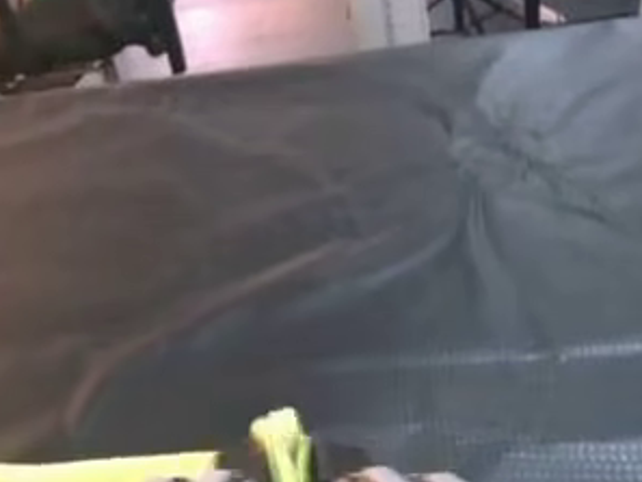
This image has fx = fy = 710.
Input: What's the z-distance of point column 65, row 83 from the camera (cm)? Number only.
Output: 191.9
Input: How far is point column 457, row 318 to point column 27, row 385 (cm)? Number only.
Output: 17.9
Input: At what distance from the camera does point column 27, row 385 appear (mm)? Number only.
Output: 287
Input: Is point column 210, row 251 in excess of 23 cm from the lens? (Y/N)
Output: Y
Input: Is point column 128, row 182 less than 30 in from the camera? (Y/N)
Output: Y
